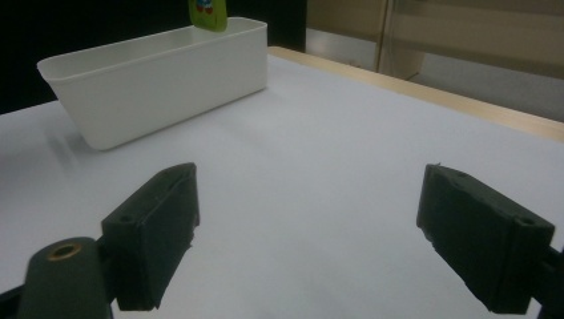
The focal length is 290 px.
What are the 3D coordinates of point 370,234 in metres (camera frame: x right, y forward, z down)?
(0.071, 0.232, 0.060)

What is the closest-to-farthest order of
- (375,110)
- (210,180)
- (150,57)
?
1. (210,180)
2. (150,57)
3. (375,110)

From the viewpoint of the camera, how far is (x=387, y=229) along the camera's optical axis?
235 millimetres

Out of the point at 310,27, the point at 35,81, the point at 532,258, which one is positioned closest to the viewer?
the point at 532,258

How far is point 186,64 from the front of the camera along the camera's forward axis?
0.35 metres

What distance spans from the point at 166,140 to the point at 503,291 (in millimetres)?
352

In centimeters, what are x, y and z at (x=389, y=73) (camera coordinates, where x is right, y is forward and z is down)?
(69.5, 186.3, -55.4)

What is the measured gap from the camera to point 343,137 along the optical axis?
1.125 feet

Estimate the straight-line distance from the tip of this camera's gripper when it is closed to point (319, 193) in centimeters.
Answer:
16.4

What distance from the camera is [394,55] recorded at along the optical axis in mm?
1791

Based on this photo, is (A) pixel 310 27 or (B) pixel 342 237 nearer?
(B) pixel 342 237

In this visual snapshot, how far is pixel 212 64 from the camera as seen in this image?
1.233 ft

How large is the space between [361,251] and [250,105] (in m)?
0.27

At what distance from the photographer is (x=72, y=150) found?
34.9cm

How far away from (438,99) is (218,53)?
0.34 m

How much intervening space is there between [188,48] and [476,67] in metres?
2.52

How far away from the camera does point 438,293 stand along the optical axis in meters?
0.19

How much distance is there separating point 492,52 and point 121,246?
173.0cm

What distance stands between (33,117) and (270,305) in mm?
457

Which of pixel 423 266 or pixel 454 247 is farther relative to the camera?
pixel 423 266

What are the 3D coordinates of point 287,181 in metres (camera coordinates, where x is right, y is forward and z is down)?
(0.007, 0.287, 0.022)

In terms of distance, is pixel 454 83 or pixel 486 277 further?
pixel 454 83

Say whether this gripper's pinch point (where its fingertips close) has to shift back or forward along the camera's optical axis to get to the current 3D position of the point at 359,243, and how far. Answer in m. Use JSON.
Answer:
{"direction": "forward", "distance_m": 0.113}

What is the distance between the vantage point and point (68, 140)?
370 millimetres

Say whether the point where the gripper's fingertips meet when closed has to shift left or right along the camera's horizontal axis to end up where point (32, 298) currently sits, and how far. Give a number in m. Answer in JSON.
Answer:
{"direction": "left", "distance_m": 0.048}

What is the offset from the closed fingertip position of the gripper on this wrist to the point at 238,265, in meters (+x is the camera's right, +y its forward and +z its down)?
(-0.041, 0.104, 0.073)

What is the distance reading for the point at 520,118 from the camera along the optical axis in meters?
0.39
